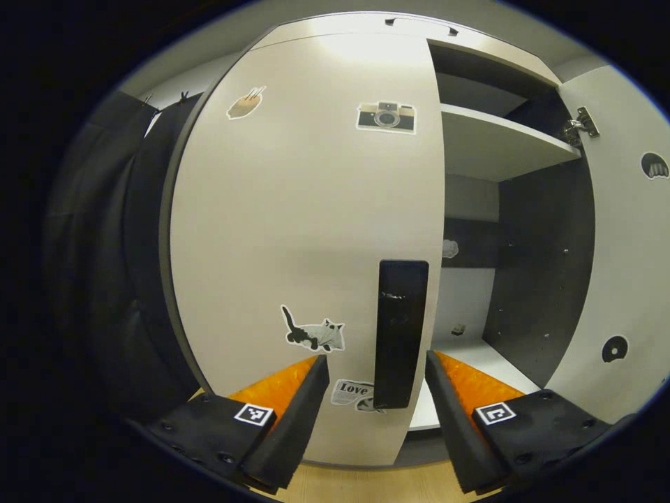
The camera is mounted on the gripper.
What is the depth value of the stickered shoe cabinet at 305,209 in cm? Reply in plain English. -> It's about 16.0 cm away.
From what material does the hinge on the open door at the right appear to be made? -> Shiny metal
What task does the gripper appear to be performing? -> The gripper appears to be opening or closing a cabinet door.
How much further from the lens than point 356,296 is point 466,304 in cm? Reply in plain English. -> About 26.0 cm.
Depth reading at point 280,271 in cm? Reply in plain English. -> About 16.7 cm.
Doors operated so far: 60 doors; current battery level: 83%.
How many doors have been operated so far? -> A total of 60 doors have been operated so far.
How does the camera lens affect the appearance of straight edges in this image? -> The wide-angle lens makes straight edges appear visibly curved.
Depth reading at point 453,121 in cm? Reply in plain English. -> It's about 18.6 cm away.
